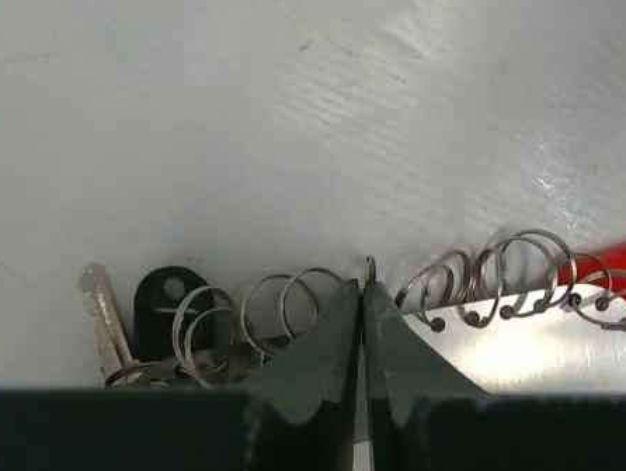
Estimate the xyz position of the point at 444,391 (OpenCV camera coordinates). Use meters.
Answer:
(0.019, 0.022, 0.077)

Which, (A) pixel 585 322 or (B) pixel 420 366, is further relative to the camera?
(A) pixel 585 322

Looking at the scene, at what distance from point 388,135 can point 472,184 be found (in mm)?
28

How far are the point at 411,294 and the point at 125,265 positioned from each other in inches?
3.13

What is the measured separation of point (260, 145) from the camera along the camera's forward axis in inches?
6.00

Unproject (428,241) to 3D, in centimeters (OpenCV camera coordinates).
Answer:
(3.3, 0.2, 15.6)

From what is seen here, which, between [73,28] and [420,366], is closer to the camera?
[420,366]

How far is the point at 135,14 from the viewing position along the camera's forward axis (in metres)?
0.149

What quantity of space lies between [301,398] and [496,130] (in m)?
0.109

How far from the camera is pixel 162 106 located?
151mm

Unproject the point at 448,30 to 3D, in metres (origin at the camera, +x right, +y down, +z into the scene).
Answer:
(0.038, -0.058, 0.151)

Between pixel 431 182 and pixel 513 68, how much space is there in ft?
0.132

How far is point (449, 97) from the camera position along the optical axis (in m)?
0.153

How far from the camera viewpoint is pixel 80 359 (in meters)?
0.156

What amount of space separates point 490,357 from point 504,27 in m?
0.095

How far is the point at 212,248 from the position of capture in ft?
0.507

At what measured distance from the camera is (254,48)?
150 millimetres

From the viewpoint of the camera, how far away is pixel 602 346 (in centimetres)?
15.9

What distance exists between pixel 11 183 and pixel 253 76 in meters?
0.069

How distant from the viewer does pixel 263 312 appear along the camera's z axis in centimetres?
15.6
